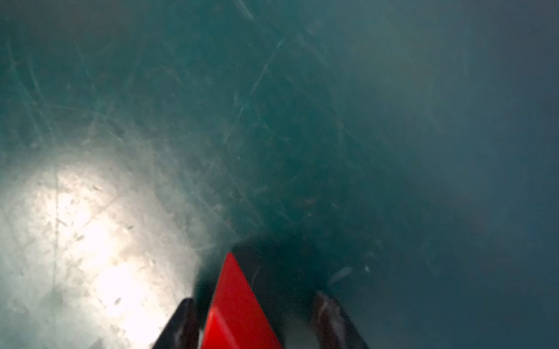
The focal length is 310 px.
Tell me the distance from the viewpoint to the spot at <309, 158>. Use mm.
96
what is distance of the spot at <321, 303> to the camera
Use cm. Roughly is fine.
9
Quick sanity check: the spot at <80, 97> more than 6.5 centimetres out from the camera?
Yes
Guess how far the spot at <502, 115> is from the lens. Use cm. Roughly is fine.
10
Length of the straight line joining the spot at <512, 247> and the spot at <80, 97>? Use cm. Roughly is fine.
14
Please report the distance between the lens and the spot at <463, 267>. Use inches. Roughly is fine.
4
